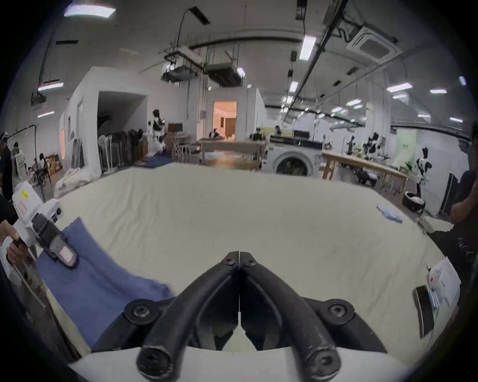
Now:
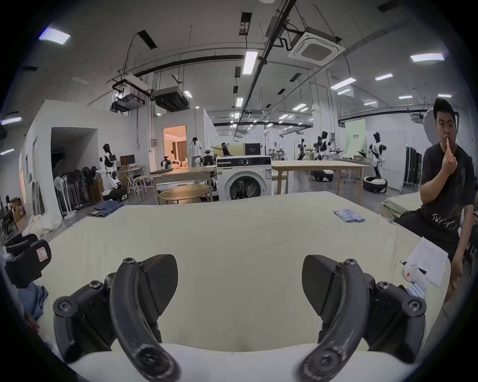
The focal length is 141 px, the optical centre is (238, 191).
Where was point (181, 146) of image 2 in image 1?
[229, 122]
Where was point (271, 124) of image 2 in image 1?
[323, 115]
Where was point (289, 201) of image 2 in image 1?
[335, 187]
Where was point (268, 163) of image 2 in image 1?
[319, 149]
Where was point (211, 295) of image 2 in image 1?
[261, 244]
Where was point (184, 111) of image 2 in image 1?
[236, 88]
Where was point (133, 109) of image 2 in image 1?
[185, 80]
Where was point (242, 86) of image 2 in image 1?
[298, 71]
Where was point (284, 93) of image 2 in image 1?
[340, 85]
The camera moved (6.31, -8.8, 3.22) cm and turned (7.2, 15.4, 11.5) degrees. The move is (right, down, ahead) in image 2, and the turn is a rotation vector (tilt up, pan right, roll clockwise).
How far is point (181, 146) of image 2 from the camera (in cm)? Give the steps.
Match in image 1: (229, 122)
Lens distortion: too large to triangulate
Depth: about 607.5 cm
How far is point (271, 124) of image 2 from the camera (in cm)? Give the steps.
Match in image 1: (323, 115)
Lens distortion: too large to triangulate
Depth: about 746.3 cm
